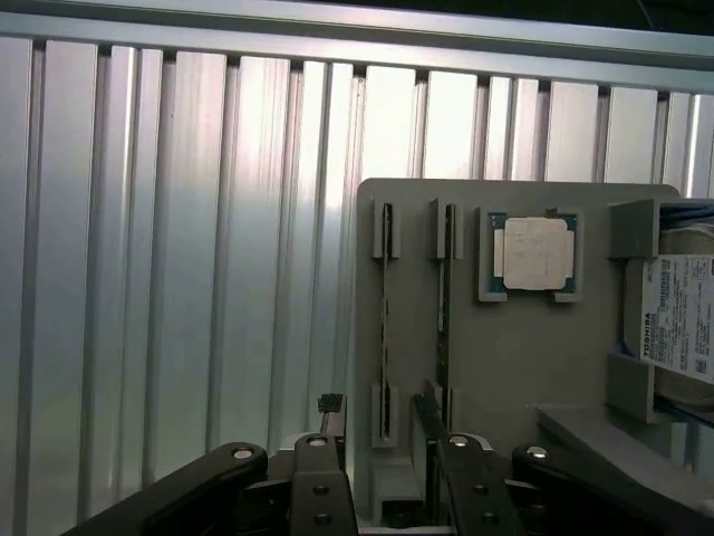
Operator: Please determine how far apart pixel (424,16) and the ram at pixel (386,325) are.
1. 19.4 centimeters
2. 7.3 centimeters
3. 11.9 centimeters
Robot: 1
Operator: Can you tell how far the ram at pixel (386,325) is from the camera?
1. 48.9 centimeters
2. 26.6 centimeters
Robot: 2
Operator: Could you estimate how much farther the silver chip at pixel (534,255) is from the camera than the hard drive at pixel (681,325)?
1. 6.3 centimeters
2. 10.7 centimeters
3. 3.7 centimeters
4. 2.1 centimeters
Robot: 3
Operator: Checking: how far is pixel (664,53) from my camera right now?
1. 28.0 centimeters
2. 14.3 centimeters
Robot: 1
